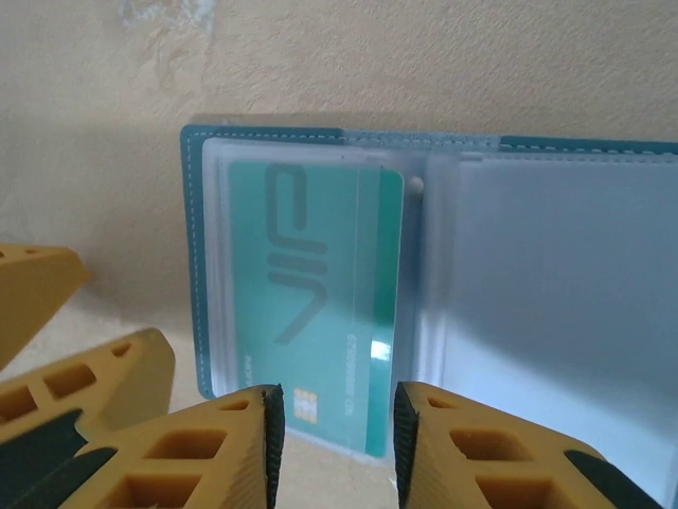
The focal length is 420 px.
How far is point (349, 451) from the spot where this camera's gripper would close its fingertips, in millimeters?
49

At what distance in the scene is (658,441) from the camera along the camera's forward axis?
107 millimetres

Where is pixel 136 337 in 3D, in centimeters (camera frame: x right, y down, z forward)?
(-5.8, 2.5, 12.0)

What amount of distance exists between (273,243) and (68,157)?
0.360ft

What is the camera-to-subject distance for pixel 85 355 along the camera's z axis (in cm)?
11.0

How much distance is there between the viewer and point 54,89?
0.540 feet

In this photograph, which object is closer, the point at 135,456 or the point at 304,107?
the point at 135,456

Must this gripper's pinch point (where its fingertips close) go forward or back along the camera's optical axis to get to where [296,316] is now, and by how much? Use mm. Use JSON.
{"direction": "forward", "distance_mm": 35}

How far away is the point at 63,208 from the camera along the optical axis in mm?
180

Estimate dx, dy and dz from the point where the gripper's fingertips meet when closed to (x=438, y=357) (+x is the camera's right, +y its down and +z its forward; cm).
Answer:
(2.8, -0.4, 2.5)

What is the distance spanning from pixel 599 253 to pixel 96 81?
6.87 inches

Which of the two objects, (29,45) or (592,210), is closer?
(592,210)

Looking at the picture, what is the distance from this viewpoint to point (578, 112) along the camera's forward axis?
0.10 meters

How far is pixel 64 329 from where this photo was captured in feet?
0.66

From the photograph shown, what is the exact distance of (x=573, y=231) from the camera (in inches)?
3.89

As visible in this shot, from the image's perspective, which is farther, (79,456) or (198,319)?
(198,319)

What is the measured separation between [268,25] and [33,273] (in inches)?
5.01

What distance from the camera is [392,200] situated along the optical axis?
4.13 inches

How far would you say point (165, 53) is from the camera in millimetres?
140

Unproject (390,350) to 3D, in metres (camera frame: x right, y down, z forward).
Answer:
(0.015, 0.028, 0.117)

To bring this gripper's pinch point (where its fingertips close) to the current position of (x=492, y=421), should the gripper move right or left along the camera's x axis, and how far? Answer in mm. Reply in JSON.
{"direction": "right", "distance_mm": 26}

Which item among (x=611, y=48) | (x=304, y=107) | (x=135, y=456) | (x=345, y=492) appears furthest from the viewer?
(x=345, y=492)

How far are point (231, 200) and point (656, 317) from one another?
0.383 ft

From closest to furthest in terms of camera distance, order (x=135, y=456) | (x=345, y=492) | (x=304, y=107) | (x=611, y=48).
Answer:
1. (x=135, y=456)
2. (x=611, y=48)
3. (x=304, y=107)
4. (x=345, y=492)

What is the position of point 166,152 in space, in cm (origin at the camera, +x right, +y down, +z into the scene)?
(-6.1, -3.6, 15.0)

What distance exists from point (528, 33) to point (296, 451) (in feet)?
0.51

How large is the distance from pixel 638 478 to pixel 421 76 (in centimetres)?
12.1
